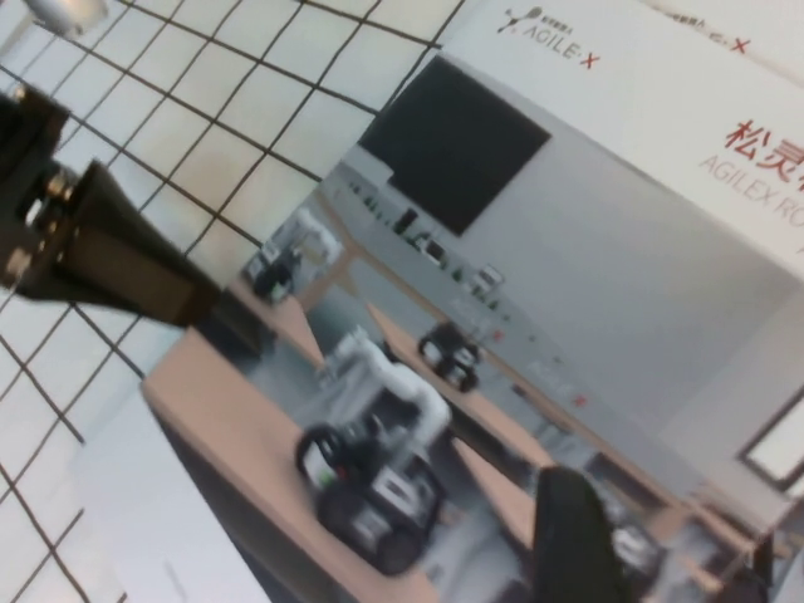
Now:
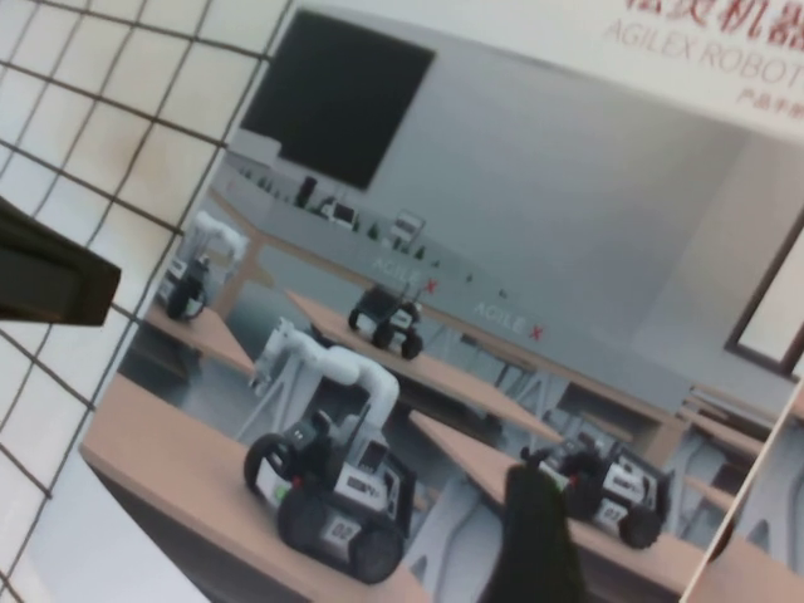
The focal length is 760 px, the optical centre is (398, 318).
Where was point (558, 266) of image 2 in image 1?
[622, 340]
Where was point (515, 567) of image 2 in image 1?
on the gripper
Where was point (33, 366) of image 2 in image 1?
[107, 347]
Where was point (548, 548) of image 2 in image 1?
on the gripper
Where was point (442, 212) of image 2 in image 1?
[523, 275]
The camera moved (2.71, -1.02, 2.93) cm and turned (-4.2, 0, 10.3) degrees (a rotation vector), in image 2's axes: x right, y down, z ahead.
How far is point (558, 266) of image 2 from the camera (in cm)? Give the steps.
In image 1: (622, 340)
Lens distortion: small
Corrected for the turn = (622, 340) rotated by (4.2, 0, -10.3) degrees = (618, 244)
Parallax in x = 618 − 558 = 60 px
Pixels from centre = 618 − 398 = 220 px
Depth = (focal length × move right − pixels from centre × move ahead) / parallax = (760 × 2.71 − 220 × 2.93) / 60 = (2059.6 − 644.6) / 60 = 1415 / 60 = 23.6 cm
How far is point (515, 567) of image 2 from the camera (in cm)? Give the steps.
In image 1: it moves with the camera, so can't triangulate
Depth ≈ 8.7 cm
